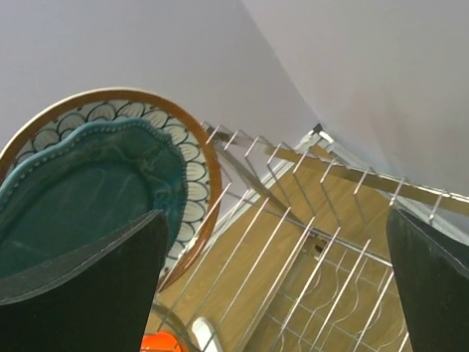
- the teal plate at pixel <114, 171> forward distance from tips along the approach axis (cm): 9.3
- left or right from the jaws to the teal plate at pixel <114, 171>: left
